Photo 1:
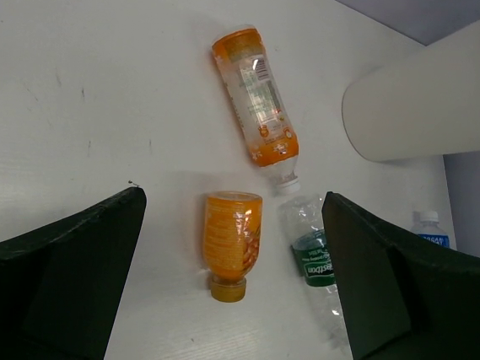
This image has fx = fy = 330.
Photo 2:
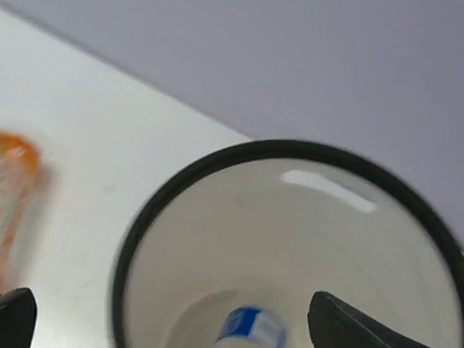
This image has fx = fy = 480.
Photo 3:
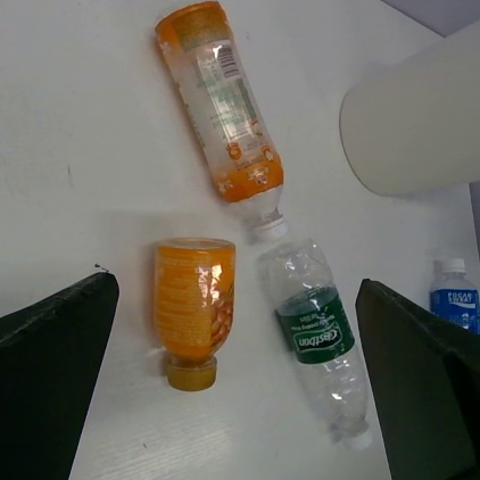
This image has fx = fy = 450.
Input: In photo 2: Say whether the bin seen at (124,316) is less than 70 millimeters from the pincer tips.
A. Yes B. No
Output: B. No
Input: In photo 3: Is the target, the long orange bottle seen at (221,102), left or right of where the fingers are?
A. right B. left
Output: B. left
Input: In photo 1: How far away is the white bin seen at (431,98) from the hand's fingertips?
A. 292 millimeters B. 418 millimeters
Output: B. 418 millimeters
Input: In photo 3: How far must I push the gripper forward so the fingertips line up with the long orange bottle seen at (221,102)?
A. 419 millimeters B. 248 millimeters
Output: B. 248 millimeters
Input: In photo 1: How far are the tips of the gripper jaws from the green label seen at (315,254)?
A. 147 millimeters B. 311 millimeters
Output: B. 311 millimeters
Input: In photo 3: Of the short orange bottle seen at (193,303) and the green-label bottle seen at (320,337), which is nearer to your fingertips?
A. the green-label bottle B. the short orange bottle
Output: B. the short orange bottle
